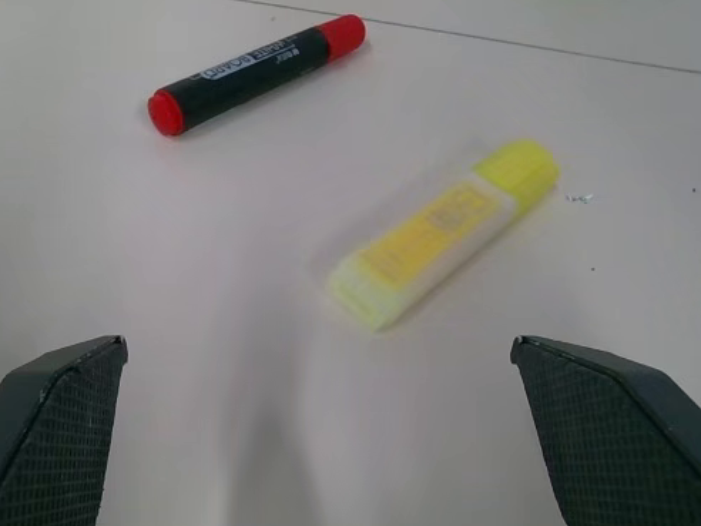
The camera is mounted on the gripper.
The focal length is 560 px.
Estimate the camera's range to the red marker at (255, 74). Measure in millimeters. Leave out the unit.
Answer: 232
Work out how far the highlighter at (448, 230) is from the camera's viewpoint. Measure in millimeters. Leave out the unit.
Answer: 189
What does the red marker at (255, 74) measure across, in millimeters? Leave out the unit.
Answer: 17
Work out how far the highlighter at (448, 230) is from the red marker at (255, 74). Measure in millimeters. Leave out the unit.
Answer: 106
